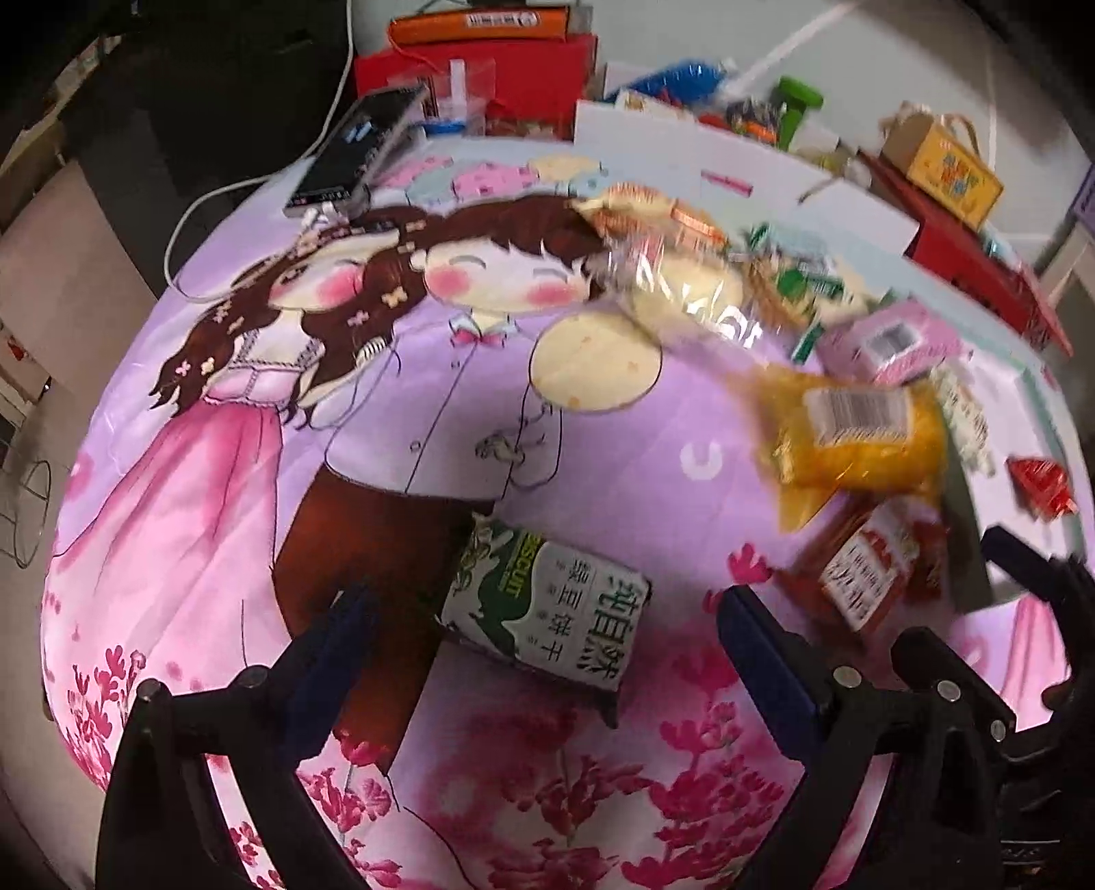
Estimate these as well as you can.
### Which would a tape measure from the camera show a smaller reading for, the phone or the green-and-white biscuit packet at pixel (548, 610)?
the green-and-white biscuit packet

### Under the rule 'ignore the phone unless it is the nearer of it and the green-and-white biscuit packet at pixel (548, 610) to the lens', is the phone ignored?
yes

### Which of the two gets the smaller horizontal pixel coordinate, the green-and-white biscuit packet at pixel (548, 610) or the phone?
the phone

### After turning the printed photo 180 degrees, which side of the phone is the green-and-white biscuit packet at pixel (548, 610) on, right or left?
left

